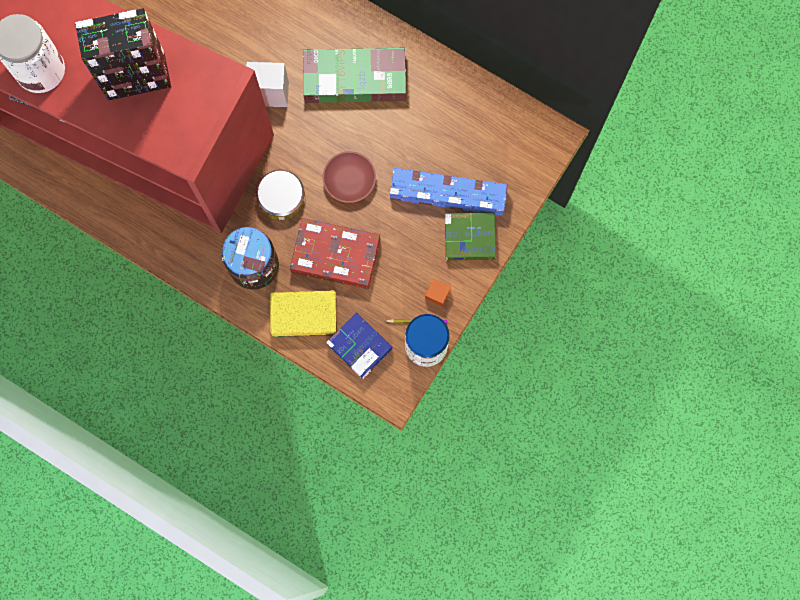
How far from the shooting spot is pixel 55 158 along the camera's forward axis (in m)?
2.372

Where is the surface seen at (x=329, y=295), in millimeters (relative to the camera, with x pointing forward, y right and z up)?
(2289, -122, 8)

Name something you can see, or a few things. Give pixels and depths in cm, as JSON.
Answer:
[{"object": "box", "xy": [272, 82], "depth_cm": 229.9}]

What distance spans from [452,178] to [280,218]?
12.28 inches

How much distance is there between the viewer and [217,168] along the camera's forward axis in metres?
2.123

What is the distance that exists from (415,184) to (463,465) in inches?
34.32

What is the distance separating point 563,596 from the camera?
2.908 m

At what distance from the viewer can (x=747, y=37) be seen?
3163 millimetres

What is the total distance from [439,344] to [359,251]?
0.236m

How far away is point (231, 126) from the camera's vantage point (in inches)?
82.20

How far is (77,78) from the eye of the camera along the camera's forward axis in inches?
81.25

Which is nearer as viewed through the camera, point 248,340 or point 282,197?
point 282,197

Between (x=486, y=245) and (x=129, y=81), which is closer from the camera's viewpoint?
(x=129, y=81)

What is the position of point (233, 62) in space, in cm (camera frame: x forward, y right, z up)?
(206.9, -26.1, 37.2)

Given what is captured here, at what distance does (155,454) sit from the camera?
2971 millimetres

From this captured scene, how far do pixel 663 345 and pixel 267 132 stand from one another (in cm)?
115.7

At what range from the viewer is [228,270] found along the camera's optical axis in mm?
2232

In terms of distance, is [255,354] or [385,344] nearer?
[385,344]
